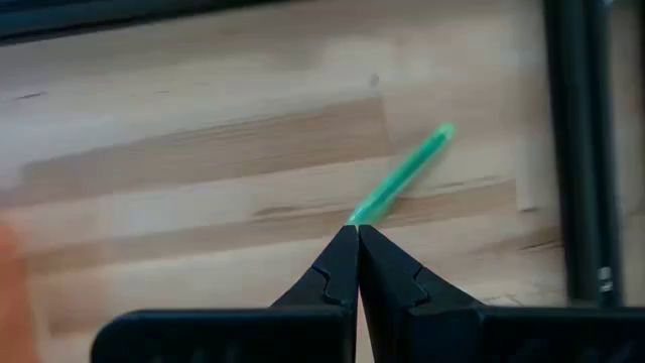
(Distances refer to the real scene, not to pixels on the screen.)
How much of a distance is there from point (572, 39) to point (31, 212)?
1.156 feet

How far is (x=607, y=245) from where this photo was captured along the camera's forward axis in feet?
0.663

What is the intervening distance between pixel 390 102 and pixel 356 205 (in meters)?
0.067

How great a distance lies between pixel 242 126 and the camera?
0.662 ft

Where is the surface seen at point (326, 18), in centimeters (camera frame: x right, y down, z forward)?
(-0.1, -10.0, 19.9)

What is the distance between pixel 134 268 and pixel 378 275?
193 millimetres

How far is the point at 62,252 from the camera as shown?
0.206 metres

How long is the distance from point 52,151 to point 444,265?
257 mm

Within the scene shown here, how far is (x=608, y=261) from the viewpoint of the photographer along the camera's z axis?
0.666 feet

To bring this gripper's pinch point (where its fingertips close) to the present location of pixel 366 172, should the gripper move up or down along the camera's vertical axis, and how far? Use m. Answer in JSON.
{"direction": "up", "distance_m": 0.025}

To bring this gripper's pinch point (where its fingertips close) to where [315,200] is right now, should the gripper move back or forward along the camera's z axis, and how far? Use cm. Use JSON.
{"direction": "forward", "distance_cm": 9.7}

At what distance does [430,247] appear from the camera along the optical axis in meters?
0.209

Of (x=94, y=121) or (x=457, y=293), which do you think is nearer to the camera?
(x=457, y=293)

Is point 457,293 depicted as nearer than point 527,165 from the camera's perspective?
Yes

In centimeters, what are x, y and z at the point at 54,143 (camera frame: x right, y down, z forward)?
(-16.9, -2.4, 20.0)

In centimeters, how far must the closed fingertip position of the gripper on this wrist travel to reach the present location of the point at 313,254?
10.5

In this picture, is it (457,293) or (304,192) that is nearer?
(457,293)

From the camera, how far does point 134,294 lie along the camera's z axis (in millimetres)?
209

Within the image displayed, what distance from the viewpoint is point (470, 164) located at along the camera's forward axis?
0.206 meters

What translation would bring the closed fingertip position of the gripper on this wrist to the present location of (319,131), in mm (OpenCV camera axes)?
(-15, -50, 94)

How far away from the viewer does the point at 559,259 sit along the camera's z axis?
21.1cm

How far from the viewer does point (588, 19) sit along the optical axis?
0.636ft

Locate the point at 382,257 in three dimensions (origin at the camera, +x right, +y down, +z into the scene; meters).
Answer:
(0.013, 0.018, 0.079)

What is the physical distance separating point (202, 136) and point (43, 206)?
0.110 meters

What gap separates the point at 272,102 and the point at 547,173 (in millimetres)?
180
